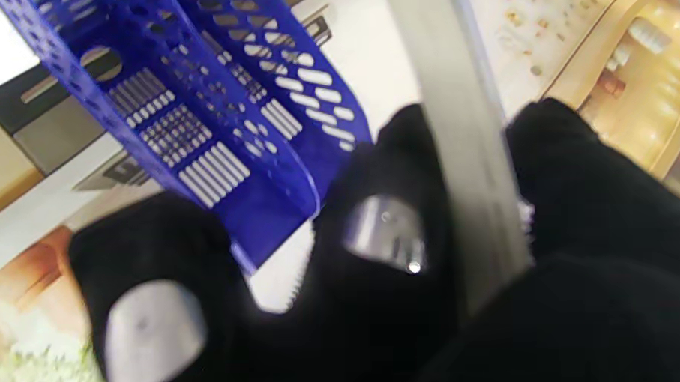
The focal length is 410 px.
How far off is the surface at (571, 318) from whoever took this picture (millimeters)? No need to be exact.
52 millimetres.
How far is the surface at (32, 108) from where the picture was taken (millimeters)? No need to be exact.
523 millimetres.
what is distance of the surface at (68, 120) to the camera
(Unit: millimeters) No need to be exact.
537 millimetres.
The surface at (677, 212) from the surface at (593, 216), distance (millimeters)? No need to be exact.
12 millimetres.
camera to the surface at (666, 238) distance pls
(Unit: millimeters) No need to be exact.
60 millimetres.
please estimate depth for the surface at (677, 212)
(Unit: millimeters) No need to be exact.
63 millimetres.
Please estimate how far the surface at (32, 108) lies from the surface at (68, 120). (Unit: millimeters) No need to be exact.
42 millimetres.
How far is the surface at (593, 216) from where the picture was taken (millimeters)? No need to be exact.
67 millimetres.
